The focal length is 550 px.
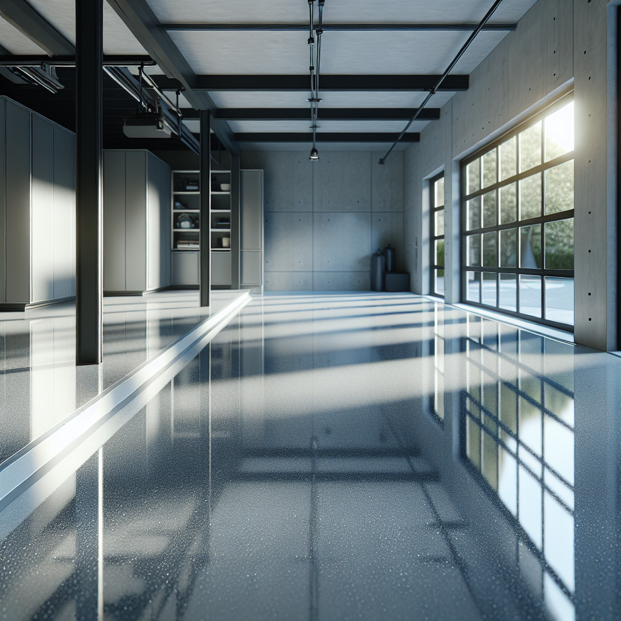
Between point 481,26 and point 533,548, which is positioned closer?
point 533,548

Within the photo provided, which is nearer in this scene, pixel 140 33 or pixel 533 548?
pixel 533 548

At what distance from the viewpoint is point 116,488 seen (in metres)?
1.95

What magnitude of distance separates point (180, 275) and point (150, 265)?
2076 mm

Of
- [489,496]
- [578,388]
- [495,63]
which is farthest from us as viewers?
[495,63]

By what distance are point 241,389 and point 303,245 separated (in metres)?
11.3

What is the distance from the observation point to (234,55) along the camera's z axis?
303 inches

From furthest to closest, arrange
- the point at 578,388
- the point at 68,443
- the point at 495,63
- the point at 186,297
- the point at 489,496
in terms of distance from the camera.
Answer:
the point at 186,297 > the point at 495,63 > the point at 578,388 > the point at 68,443 > the point at 489,496

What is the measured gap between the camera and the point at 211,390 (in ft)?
11.4

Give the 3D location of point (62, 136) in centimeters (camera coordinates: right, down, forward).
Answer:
(-392, -275, 871)

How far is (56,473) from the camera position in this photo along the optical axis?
6.98ft

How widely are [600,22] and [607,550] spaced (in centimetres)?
487

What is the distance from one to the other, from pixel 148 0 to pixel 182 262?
7.99 m

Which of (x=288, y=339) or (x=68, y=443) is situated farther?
(x=288, y=339)

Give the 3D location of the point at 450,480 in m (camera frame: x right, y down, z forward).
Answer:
(0.51, 0.62, 2.02)

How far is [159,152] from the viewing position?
14.1 m

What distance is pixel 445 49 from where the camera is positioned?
7.55 metres

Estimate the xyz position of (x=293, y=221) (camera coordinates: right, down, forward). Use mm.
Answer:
(-456, -2360, 14570)

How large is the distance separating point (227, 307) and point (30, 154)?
348 centimetres

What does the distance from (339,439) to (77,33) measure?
3378mm

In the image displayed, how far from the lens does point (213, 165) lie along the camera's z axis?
13.6 metres

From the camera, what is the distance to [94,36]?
153 inches

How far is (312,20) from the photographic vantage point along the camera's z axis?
19.5 feet
